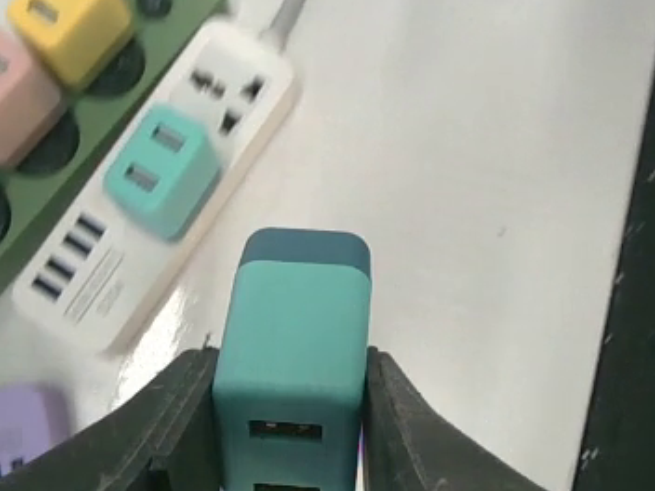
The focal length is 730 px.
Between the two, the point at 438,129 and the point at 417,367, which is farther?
the point at 438,129

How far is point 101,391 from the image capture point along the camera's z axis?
32.4 centimetres

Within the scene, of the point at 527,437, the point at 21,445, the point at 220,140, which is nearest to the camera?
the point at 21,445

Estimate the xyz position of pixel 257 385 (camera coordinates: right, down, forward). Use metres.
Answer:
(-0.012, 0.023, 0.120)

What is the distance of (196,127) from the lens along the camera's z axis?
0.273 meters

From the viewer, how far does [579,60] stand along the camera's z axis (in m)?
0.380

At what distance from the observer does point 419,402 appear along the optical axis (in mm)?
113

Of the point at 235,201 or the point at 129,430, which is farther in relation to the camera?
the point at 235,201

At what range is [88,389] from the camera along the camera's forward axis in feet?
1.062

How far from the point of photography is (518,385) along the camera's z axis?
34.5cm

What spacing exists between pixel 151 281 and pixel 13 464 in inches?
3.62

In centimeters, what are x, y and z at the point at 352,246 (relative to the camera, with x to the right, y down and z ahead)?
(0.5, 0.0, 14.6)

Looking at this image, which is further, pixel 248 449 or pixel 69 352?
pixel 69 352

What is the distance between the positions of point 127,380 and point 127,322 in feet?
0.124

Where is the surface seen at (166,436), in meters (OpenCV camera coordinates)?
(-0.021, 0.025, 0.093)

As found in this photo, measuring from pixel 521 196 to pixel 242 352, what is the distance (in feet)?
0.874

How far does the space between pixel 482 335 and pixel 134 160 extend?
181mm

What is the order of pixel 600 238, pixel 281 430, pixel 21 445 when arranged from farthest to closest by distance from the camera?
pixel 600 238 > pixel 21 445 > pixel 281 430

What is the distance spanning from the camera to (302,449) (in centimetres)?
12.2

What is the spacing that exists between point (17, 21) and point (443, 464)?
25.4 cm

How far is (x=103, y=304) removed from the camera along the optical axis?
0.302 m

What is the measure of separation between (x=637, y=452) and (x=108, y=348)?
25.1cm

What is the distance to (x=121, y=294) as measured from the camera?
304 mm
